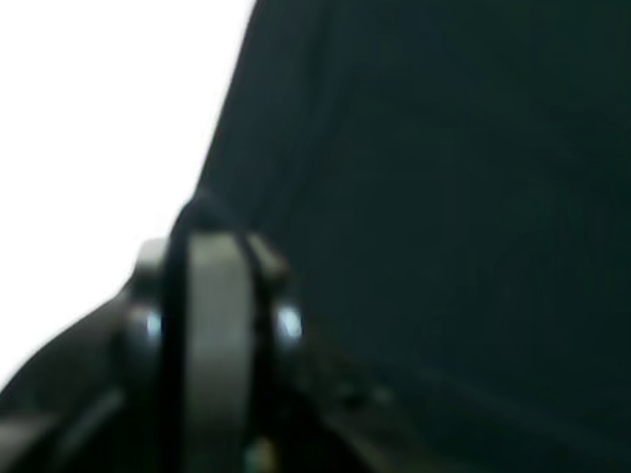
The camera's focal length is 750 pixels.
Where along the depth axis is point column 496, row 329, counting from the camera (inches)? Around 9.5 in.
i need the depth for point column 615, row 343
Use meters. It's 0.253 m away.
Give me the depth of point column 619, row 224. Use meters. Looks like 0.271 m.
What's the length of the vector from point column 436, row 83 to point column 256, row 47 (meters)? Roughly 0.062 m in a straight line.
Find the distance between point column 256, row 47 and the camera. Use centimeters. Close to 26.0 cm.
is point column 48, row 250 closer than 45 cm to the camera yes
